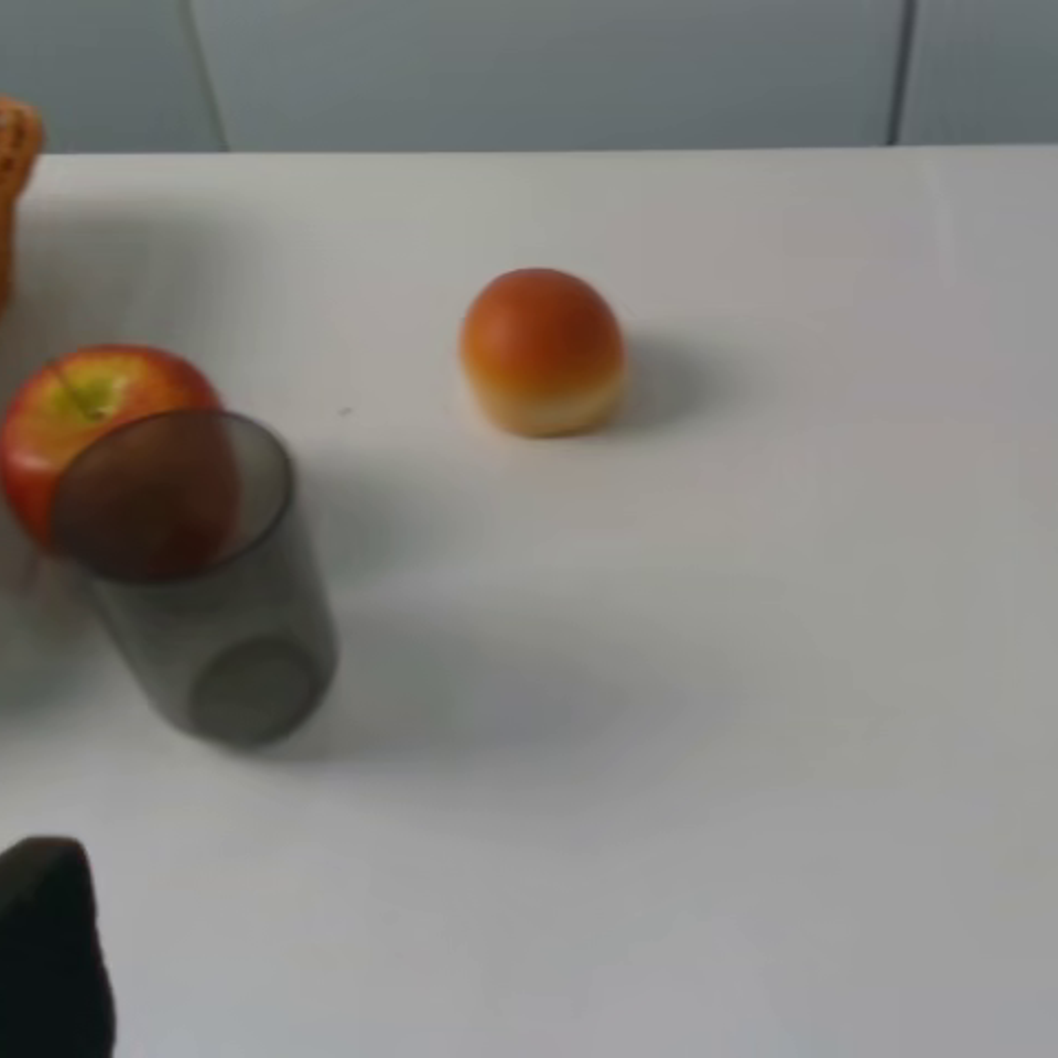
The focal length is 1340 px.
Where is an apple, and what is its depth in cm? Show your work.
Pixel: (93, 391)
Opposite edges: (5, 492), (170, 353)
Size in pixels = sqrt((170 - 5)^2 + (492 - 353)^2) = 216 px
Real size: about 7.1 cm
Depth = focal length * real size / size in pixels = 1340 * 7.1 / 216 = 44.0 cm
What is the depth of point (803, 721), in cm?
43.9
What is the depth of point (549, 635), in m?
0.46
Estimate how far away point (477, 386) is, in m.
0.52
